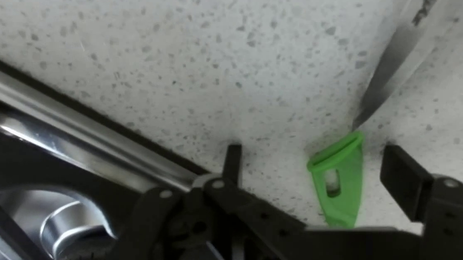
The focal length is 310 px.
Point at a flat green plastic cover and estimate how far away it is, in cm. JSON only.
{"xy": [351, 183], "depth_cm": 17.0}
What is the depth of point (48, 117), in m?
0.13
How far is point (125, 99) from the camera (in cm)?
13.9
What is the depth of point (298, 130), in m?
0.15
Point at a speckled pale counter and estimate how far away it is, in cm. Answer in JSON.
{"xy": [194, 58], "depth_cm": 12.7}
